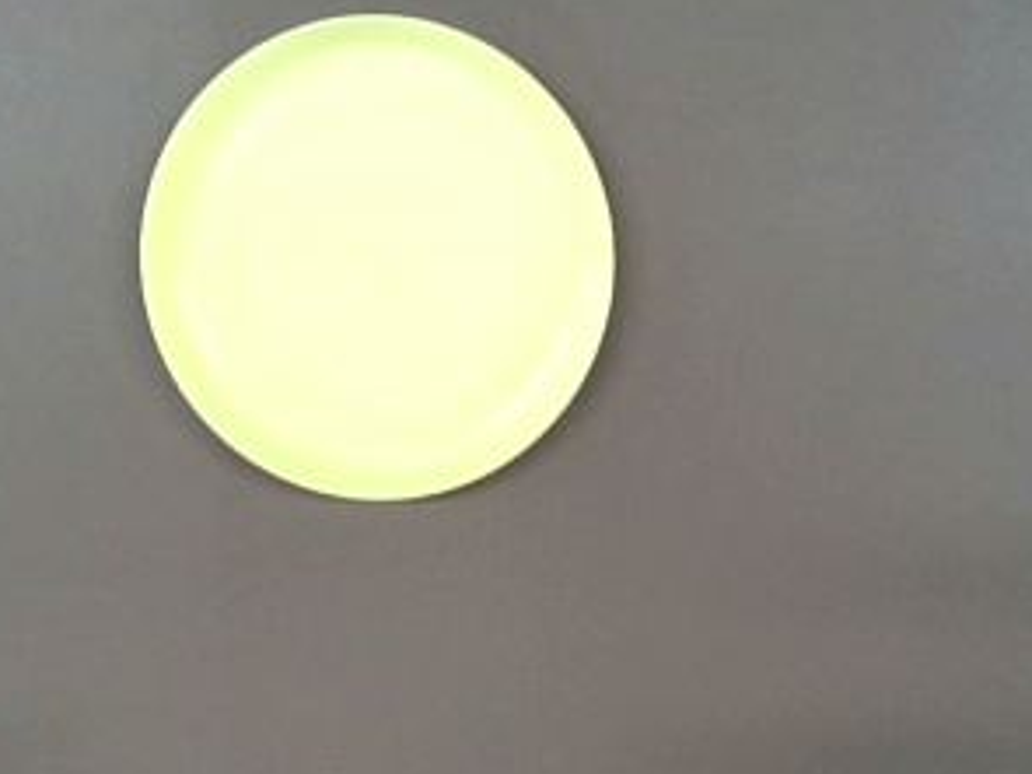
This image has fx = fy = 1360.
What distance is the yellow plate from the camera at?
Answer:
Roughly 21.3in
Edge to edge, how wide is the yellow plate?
Answer:
Roughly 7.3in
